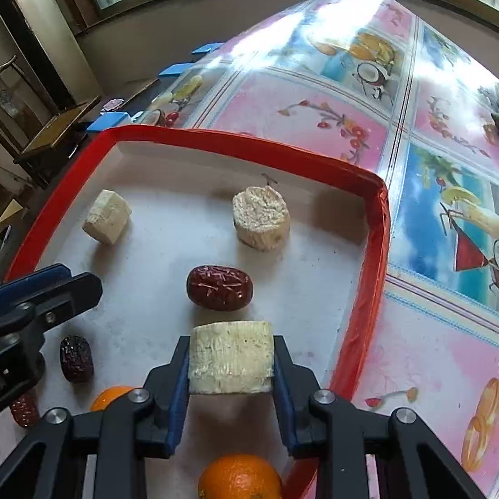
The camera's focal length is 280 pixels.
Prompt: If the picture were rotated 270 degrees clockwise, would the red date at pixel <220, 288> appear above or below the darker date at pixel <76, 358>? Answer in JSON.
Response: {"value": "above"}

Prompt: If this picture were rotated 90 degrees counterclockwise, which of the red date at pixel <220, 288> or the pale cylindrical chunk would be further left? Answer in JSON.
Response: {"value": "the red date"}

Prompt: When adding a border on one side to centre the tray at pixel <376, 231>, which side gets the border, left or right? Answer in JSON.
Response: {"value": "right"}

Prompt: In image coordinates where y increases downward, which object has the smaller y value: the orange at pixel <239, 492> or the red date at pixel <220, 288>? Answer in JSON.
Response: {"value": "the red date"}

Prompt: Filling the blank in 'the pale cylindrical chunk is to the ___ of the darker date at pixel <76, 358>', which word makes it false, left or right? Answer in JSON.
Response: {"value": "left"}

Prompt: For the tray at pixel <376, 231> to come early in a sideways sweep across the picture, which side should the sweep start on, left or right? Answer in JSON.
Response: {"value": "right"}

